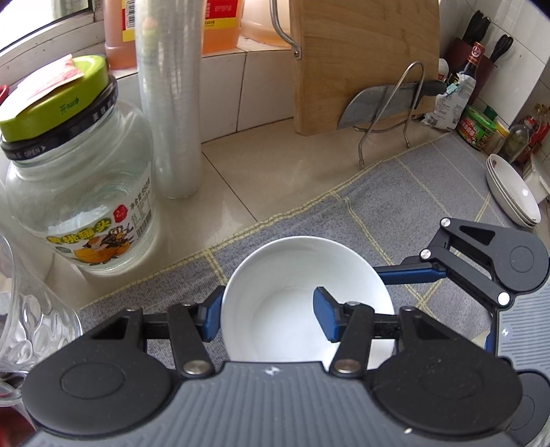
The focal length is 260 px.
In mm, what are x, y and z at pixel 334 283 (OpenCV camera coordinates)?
(42, 36, 169)

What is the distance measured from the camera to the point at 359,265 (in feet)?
0.523

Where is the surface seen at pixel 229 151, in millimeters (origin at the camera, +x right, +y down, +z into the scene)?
(-49, -91, 281)

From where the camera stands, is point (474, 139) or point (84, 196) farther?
point (474, 139)

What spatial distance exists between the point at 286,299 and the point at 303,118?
6.16 inches

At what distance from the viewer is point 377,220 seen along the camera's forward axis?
25.8 centimetres

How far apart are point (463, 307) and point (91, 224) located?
13.38 inches

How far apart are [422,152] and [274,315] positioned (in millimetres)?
379

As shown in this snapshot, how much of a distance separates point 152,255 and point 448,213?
36.1 centimetres

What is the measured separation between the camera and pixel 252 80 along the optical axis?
251 mm

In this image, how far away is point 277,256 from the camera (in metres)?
0.161

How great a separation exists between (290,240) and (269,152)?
162mm

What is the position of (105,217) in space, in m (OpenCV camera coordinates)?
(-0.095, -0.008, 0.123)

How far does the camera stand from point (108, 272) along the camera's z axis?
0.574ft

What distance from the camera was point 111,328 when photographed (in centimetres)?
7.5

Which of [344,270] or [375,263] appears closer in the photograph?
[344,270]

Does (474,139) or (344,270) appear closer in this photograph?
(344,270)

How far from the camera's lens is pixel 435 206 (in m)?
0.297

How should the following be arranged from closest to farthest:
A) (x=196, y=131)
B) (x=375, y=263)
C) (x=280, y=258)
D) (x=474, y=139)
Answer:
1. (x=280, y=258)
2. (x=196, y=131)
3. (x=375, y=263)
4. (x=474, y=139)

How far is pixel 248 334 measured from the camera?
0.470ft

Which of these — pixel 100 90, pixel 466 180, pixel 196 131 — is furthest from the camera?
pixel 466 180

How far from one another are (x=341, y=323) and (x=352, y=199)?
185 mm

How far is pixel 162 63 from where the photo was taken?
0.411 ft
